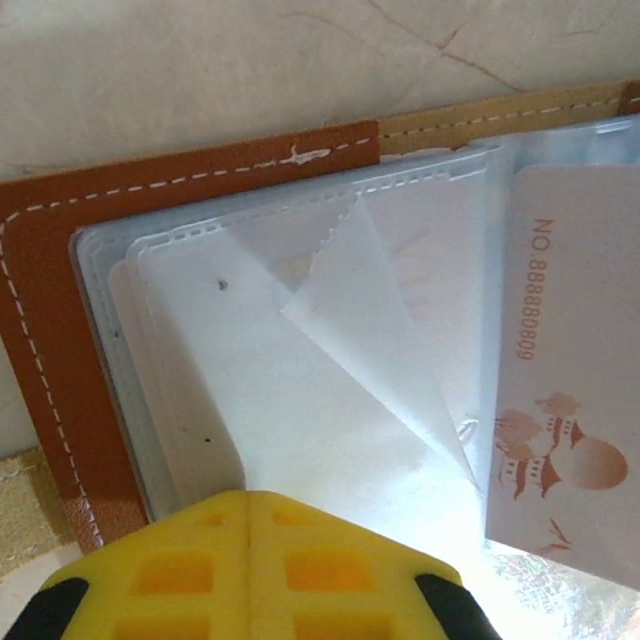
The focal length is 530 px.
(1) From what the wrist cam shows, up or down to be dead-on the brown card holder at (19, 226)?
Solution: Up
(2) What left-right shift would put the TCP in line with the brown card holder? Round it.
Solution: 1 inch left
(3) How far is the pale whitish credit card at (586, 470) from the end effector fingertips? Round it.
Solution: 2 inches
